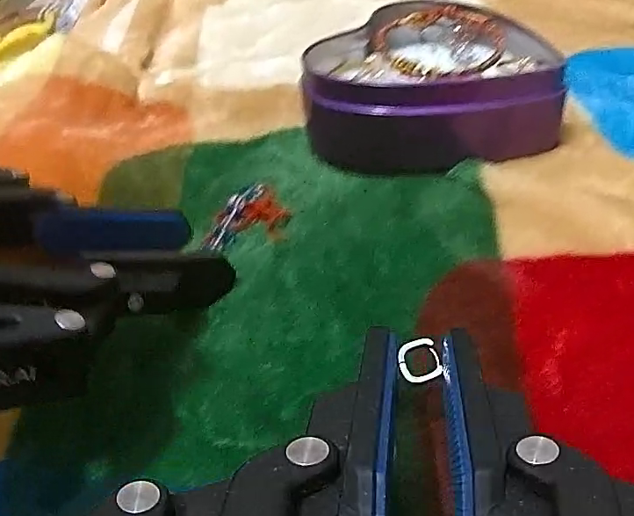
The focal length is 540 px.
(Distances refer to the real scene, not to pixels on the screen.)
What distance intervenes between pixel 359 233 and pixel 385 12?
0.119 metres

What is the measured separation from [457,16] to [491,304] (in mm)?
150

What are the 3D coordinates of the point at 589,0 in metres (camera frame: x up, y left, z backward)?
(0.150, -0.156, -0.262)

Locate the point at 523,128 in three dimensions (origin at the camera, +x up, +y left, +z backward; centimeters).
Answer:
(4.6, -7.4, -18.1)

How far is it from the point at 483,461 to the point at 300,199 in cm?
13.5

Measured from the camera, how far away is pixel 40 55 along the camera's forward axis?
271 mm

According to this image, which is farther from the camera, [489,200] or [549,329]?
[489,200]

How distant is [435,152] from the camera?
18.5cm

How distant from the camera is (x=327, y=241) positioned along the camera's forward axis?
18.1 centimetres

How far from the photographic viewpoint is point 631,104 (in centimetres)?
19.7

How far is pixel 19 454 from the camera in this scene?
0.137m

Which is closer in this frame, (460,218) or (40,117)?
(460,218)

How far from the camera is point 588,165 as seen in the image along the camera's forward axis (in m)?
0.178

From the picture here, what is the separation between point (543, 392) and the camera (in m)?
0.129

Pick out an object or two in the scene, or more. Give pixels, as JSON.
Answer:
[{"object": "small silver ring", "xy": [421, 362]}]

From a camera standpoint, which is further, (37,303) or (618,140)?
(618,140)

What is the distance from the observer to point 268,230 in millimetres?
189

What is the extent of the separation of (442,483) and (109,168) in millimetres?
174
